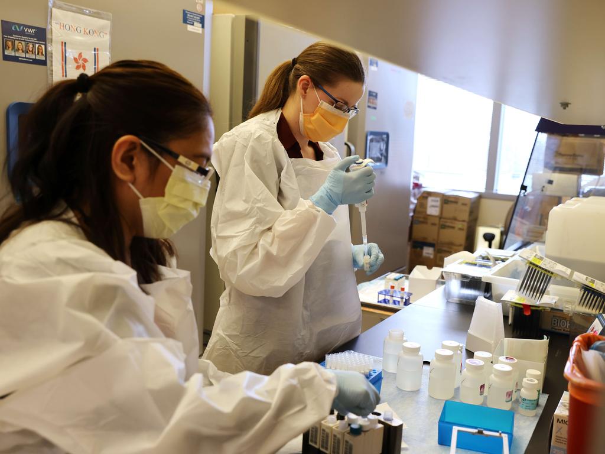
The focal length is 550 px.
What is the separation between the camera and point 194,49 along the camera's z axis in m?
2.34

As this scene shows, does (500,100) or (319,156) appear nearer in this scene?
(500,100)

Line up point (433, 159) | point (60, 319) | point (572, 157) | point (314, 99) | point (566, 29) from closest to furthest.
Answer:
point (566, 29)
point (60, 319)
point (314, 99)
point (572, 157)
point (433, 159)

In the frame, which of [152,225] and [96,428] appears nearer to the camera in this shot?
[96,428]

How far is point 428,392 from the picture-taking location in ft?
4.48

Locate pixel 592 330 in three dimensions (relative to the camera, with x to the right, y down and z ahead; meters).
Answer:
(0.70, 0.25, 1.33)

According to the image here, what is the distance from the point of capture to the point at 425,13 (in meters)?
0.51

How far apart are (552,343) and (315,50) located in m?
1.18

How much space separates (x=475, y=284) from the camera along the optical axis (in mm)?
2146

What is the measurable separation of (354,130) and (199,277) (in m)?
1.65

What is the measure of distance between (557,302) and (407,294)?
0.73m

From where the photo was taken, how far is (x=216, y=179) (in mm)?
2855

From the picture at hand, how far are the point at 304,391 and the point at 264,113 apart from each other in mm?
1060

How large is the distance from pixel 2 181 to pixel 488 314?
4.81ft

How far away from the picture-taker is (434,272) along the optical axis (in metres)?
2.82

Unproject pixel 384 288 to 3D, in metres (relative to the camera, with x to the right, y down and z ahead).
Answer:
(0.39, 0.29, 2.58)

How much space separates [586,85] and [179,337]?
2.60ft

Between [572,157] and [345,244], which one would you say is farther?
[572,157]

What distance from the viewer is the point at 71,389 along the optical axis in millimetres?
766

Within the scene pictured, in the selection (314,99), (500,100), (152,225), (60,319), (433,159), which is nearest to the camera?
(60,319)

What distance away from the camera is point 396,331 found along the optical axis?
4.87 ft

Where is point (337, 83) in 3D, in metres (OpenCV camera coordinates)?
(0.10, -0.43, 1.64)

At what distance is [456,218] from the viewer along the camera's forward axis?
16.3ft
